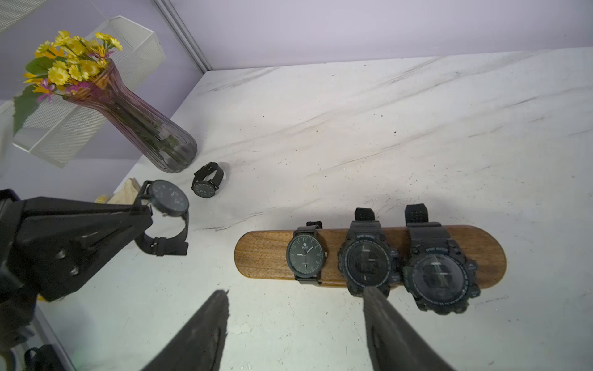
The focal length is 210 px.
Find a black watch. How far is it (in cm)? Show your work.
Pixel: (204, 188)
Opposite edges: (201, 197), (213, 162)
Span in pixels = sqrt((213 - 201)^2 + (197 - 162)^2) = 37 px
Actual span ≈ 7.5 cm
Distance from the camera = focal length * actual span / span in pixels = 210 * 7.5 / 37 = 42.6 cm
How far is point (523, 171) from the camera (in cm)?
26.6
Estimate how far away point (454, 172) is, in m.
0.292
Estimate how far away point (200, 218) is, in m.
0.401
